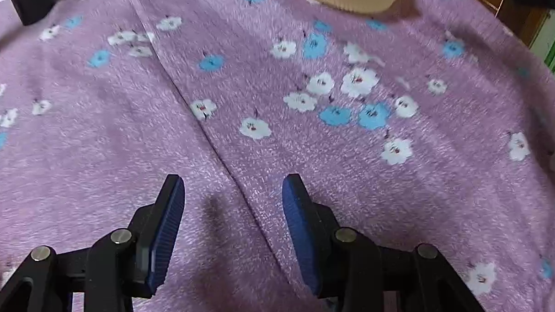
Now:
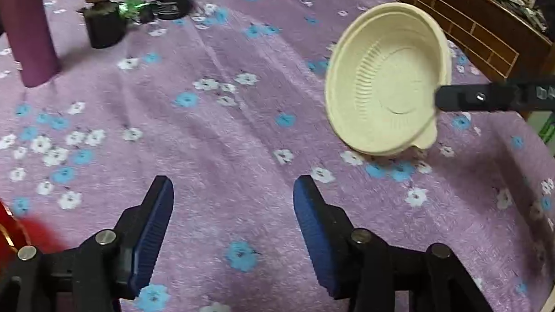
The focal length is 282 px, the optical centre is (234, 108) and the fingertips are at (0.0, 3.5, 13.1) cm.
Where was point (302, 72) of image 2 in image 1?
[239, 7]
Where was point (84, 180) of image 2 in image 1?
out of view
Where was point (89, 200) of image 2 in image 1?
out of view
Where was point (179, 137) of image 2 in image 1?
[85, 102]
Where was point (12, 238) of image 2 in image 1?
out of view
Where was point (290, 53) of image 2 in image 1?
out of view
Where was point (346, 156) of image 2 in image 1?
[291, 100]
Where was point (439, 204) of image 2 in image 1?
[430, 161]
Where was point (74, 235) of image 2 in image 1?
out of view
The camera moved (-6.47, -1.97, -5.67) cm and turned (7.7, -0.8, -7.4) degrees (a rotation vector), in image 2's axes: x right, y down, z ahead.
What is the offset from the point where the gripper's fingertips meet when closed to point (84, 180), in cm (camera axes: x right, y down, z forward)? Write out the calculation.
Match in image 1: out of view, so can't triangulate
Estimated depth ≈ 21.9 cm
Right of the camera ≈ -13.3 cm
Down from the camera ≈ 6.4 cm
From the fingertips = (right, down, depth) − fingertips = (-13.3, 6.4, 21.9) − (0.0, 3.5, 13.1) = (-13.3, 2.9, 8.8) cm
Between the fingers? no
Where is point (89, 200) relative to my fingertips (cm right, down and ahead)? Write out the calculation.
Match in image 1: out of view, so can't triangulate
Estimated depth ≈ 20.6 cm
Right of the camera ≈ -12.2 cm
Down from the camera ≈ 7.8 cm
From the fingertips = (right, down, depth) − fingertips = (-12.2, 7.8, 20.6) − (0.0, 3.5, 13.1) = (-12.2, 4.3, 7.5) cm
Between the fingers? no
